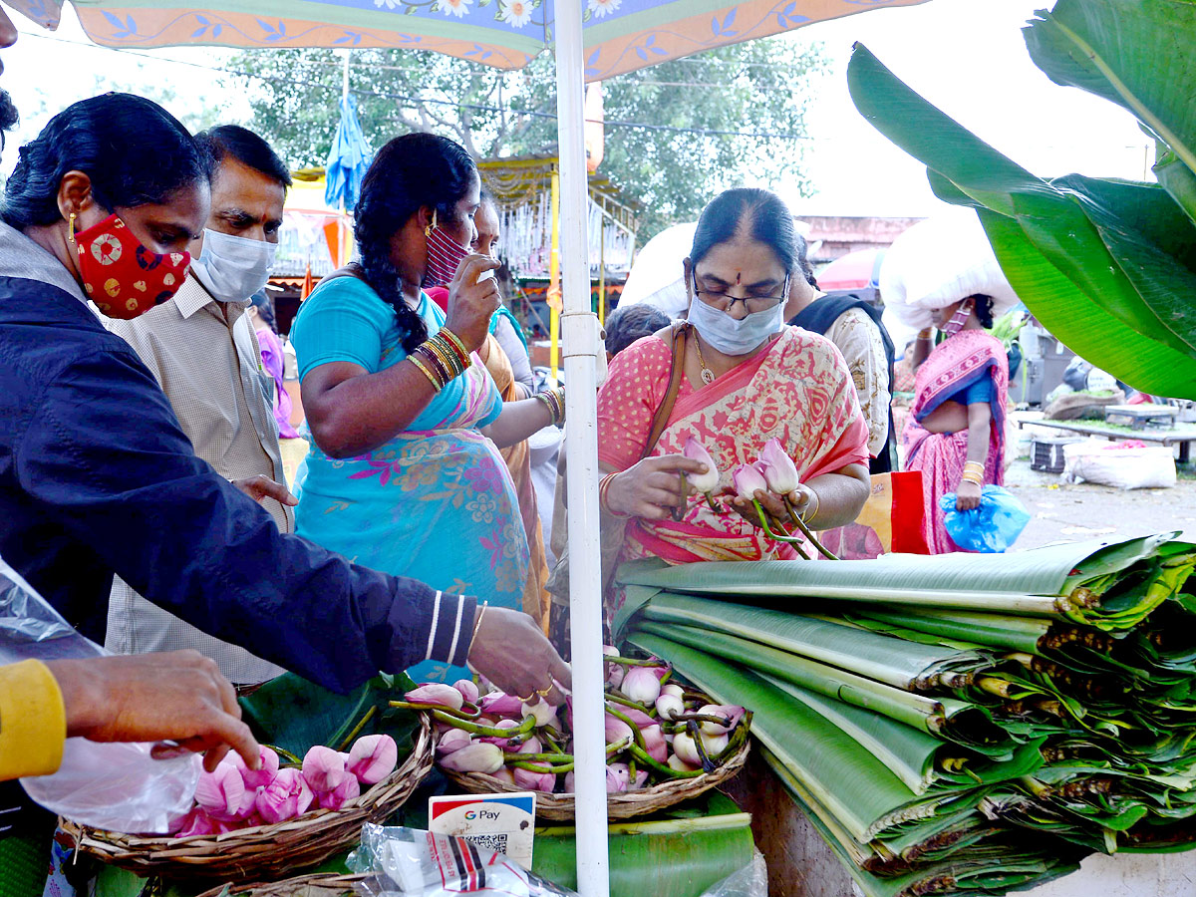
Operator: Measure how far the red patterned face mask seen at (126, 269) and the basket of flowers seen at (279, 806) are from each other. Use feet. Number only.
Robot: 2.0
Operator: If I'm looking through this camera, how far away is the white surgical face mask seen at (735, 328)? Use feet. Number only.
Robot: 6.1
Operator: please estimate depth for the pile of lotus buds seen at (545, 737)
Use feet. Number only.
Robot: 4.4
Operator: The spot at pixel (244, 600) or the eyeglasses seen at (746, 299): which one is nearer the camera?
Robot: spot at pixel (244, 600)
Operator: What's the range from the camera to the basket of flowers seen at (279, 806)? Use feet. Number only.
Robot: 3.9
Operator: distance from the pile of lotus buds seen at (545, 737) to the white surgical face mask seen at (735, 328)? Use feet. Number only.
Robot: 2.6
